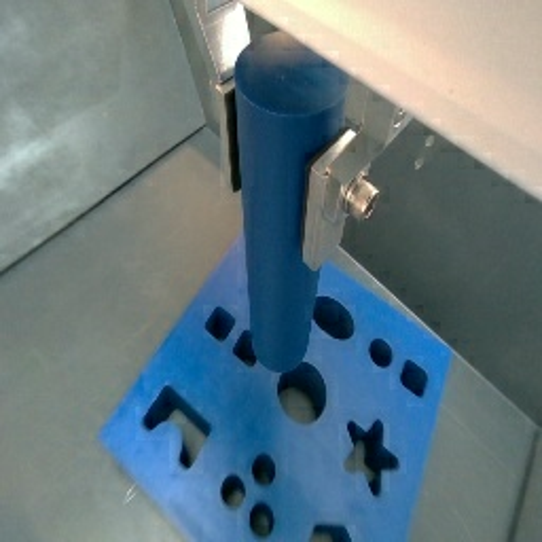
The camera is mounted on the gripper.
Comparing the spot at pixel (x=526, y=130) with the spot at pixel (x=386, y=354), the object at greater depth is the spot at pixel (x=386, y=354).
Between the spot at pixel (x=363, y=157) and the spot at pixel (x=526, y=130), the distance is 5.2 centimetres.
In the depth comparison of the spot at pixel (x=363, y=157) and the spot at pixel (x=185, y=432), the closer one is the spot at pixel (x=363, y=157).
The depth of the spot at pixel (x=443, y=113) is 6.5 centimetres.
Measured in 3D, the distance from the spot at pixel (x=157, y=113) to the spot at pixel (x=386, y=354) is 38.7 centimetres.
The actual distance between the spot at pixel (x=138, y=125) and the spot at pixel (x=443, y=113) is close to 46.2 centimetres.
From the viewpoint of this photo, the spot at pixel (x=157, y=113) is 47.1 centimetres away.
